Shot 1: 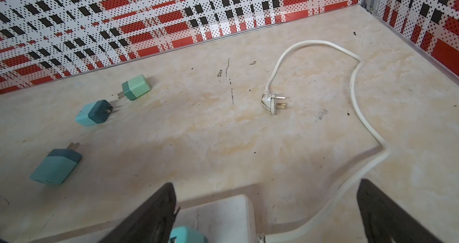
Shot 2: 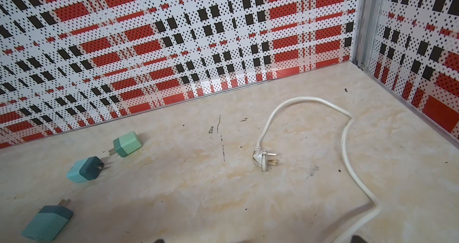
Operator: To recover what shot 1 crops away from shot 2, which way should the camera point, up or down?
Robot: up
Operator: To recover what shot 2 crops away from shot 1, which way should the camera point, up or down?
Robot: down
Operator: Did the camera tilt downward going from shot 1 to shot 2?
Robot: no
